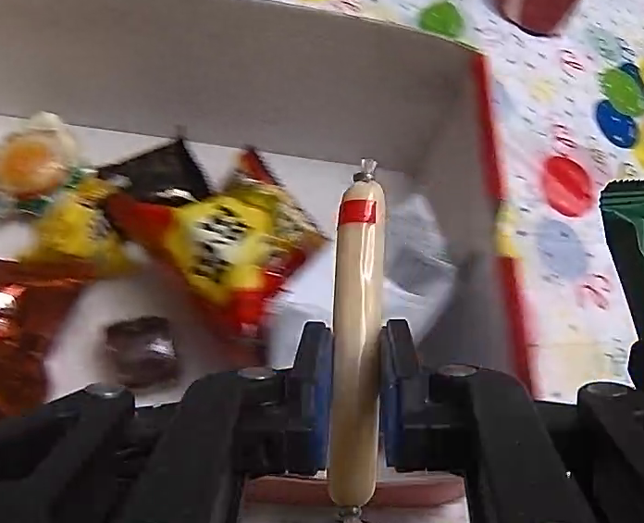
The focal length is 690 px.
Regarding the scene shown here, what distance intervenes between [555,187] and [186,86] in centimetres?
24.8

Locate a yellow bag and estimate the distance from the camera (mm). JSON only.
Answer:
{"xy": [213, 252], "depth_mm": 296}

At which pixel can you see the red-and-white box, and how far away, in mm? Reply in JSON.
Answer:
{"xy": [213, 46], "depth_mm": 336}

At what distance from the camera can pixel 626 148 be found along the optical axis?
47.9cm

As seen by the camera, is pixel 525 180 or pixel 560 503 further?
pixel 525 180

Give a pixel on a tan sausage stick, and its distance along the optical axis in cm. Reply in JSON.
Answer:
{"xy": [355, 315], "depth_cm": 15.2}

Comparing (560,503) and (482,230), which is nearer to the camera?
(560,503)

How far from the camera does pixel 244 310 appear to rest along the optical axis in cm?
29.1

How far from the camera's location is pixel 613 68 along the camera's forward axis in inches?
20.60

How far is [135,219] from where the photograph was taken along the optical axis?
0.31 m

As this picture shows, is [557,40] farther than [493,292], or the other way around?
[557,40]

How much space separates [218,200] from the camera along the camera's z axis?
0.31 metres

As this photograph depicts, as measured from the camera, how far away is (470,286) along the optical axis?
310 mm

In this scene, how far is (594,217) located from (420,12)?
8.02 inches

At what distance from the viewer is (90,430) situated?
8.5 centimetres

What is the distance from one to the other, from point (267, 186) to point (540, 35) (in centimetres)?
31.6

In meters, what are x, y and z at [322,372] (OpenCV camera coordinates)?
(0.000, 0.020, 0.126)

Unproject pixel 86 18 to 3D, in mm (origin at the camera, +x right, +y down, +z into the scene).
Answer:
(-120, -119, 318)

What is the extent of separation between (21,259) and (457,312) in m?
0.21

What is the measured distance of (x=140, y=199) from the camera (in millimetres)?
335
